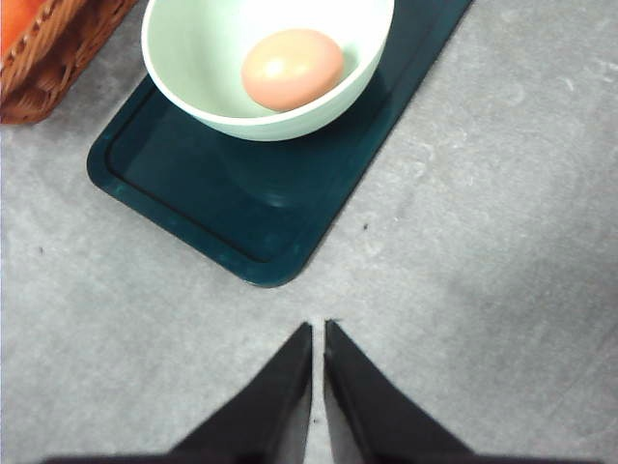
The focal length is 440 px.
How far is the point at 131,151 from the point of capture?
28.4 cm

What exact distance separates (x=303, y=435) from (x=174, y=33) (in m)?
0.231

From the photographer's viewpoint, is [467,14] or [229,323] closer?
[229,323]

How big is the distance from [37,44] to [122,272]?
134 mm

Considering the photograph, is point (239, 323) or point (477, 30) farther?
point (477, 30)

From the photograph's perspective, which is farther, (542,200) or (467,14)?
(467,14)

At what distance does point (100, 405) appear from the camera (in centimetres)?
24.3

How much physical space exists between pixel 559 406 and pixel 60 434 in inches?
10.28

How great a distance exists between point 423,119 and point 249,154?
0.354ft

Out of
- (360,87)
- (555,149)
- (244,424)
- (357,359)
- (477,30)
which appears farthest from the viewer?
(477,30)

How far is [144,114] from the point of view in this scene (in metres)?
0.290

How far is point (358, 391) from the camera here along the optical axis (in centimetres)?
8.5

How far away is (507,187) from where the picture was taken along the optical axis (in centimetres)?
24.3

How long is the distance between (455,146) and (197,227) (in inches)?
6.23

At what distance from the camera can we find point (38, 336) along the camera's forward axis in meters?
0.260

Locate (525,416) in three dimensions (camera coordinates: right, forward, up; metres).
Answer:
(0.100, 0.211, -0.089)

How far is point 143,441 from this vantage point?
0.768 feet

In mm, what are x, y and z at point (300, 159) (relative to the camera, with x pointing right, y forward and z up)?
(-10, 264, 43)

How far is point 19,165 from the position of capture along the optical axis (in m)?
0.298

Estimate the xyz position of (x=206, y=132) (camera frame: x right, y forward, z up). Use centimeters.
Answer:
(-7.1, 28.0, 6.3)

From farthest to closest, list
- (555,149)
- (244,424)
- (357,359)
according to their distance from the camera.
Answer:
1. (555,149)
2. (357,359)
3. (244,424)

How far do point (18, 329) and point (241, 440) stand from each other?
0.845 ft

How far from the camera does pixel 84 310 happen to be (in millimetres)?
261
